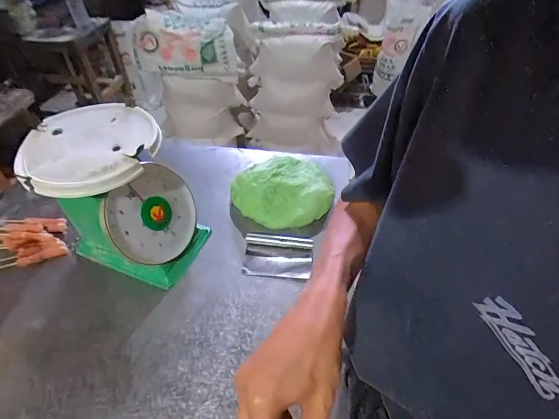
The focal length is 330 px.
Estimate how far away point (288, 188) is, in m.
0.787
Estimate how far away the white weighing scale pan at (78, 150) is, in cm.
56.6
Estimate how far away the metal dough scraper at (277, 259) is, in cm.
72.5
